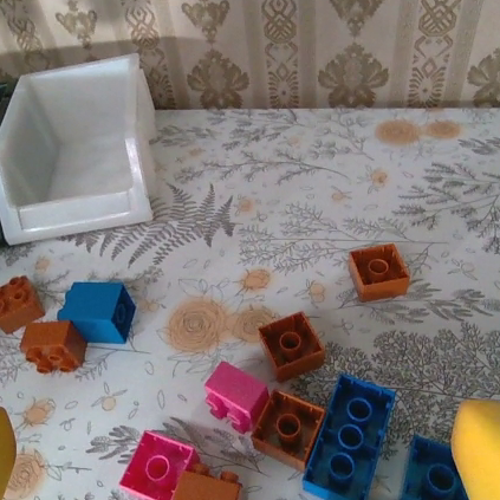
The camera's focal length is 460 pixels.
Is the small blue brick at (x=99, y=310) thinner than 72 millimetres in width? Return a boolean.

True

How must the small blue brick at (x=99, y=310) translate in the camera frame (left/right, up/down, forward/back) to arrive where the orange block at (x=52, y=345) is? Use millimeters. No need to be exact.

Left by 27 millimetres, down by 21 millimetres, back by 13 millimetres.

